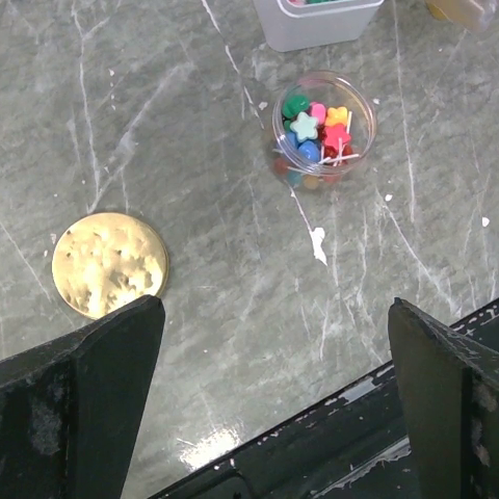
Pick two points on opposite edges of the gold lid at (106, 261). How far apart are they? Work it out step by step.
True size ≈ 8.3 cm
Opposite edges: (55, 281), (163, 241)
Apparent size = √((163 - 55)² + (281 - 241)²) = 115 px
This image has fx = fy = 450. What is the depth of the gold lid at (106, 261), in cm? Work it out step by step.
Depth = focal length · true size / apparent size = 450 · 8.3 / 115 = 32.5 cm
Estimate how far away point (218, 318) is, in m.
0.37
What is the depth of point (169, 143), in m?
0.38
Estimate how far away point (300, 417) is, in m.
0.38
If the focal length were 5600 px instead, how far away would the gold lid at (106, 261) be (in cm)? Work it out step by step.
Depth = focal length · true size / apparent size = 5600 · 8.3 / 115 = 404.2 cm
